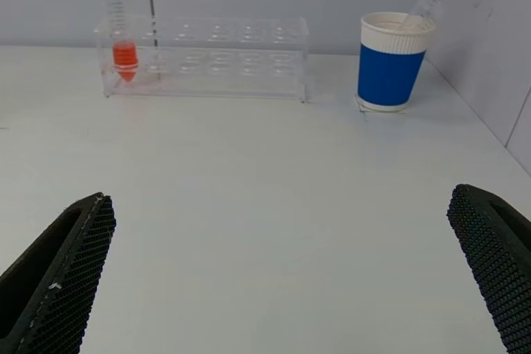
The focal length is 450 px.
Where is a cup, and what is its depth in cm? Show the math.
Location: (395, 42)
Edge pixels: (393, 111), (399, 12)
Size in pixels = √((399 − 393)² + (111 − 12)²) = 99 px
True size ≈ 10.9 cm
Depth = focal length × true size ÷ size in pixels = 450 × 10.9 ÷ 99 = 49.5 cm
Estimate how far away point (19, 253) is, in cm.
31.2
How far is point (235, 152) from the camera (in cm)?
42.9
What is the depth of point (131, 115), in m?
0.489
